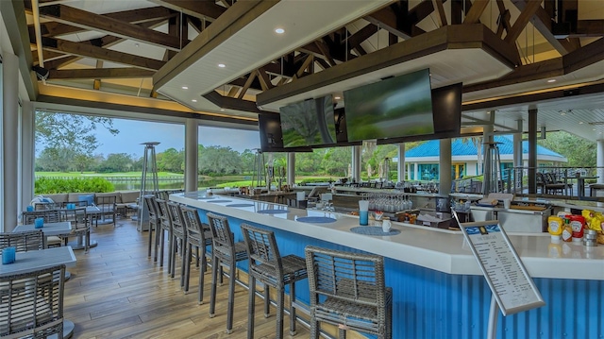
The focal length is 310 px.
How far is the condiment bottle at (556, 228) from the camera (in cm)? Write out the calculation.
Endpoints: (555, 215), (555, 240)
True size ≈ 16.7 cm
Size in the image = 240 − 215 = 25 px
Distance from the camera = focal length × true size ÷ size in the image = 310 × 16.7 ÷ 25 = 207.1 cm
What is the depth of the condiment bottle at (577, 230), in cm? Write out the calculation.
Endpoints: (578, 215), (576, 241)
True size ≈ 17.5 cm
Size in the image = √((578 − 576)² + (241 − 215)²) = 26 px
Distance from the camera = focal length × true size ÷ size in the image = 310 × 17.5 ÷ 26 = 208.7 cm
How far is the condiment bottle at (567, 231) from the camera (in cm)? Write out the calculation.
Endpoints: (567, 218), (566, 241)
True size ≈ 15.4 cm
Size in the image = √((567 − 566)² + (241 − 218)²) = 23 px
Distance from the camera = focal length × true size ÷ size in the image = 310 × 15.4 ÷ 23 = 207.6 cm
